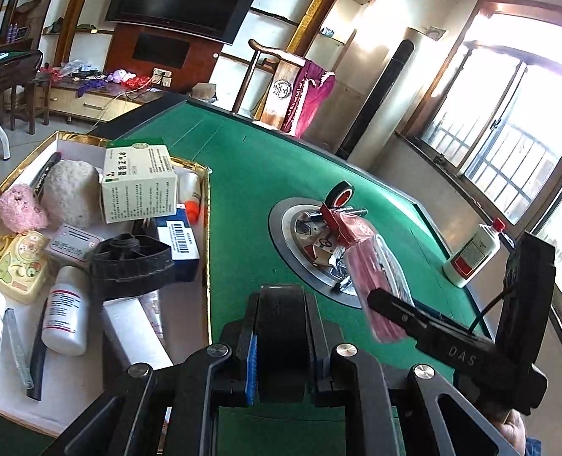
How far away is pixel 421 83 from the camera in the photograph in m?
1.581

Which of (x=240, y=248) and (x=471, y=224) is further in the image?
(x=471, y=224)

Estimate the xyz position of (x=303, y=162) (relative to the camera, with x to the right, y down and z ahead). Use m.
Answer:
(0.055, -0.157, 0.602)

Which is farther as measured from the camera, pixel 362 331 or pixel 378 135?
pixel 378 135

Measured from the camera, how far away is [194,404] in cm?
5.0

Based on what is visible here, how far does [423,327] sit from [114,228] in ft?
0.831

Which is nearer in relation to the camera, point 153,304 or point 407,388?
point 407,388

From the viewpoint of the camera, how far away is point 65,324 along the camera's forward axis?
0.111 metres

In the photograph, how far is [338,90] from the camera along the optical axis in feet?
6.272

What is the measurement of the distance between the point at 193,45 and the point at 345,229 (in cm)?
209.7

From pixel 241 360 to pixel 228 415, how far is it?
0.427ft

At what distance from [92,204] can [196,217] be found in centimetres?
11.0

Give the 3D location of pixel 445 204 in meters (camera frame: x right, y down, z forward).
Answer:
(1.040, -0.159, 1.400)

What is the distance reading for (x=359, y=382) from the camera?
0.059 metres

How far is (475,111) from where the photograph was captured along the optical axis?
1.364 metres

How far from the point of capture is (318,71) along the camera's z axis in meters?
1.059

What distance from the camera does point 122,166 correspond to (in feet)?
0.634

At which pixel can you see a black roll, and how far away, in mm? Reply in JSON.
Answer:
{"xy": [280, 343], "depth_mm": 83}
